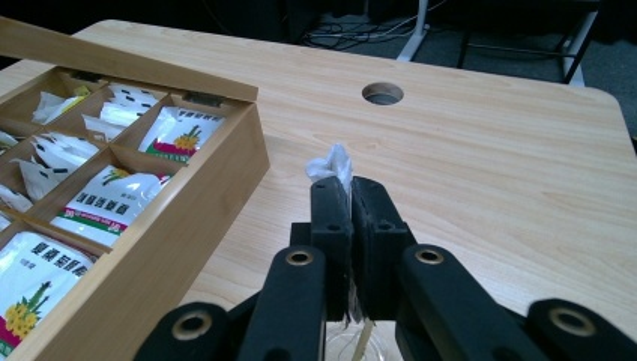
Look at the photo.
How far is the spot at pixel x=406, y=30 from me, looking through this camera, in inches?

The estimated depth of the spot at pixel x=406, y=30 from the camera is 77.2 inches.

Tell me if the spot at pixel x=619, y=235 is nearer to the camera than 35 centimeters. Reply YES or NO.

YES.

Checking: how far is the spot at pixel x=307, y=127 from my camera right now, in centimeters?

From where the picture was taken, the spot at pixel x=307, y=127 is about 35.9 centimeters away.

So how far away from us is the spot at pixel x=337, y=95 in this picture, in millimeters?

In this image, the depth of the spot at pixel x=337, y=95 is roughly 398 millimeters.

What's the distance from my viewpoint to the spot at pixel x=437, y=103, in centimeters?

The spot at pixel x=437, y=103 sits 37.7 centimeters from the camera.

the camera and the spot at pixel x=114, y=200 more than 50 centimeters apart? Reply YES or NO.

NO.

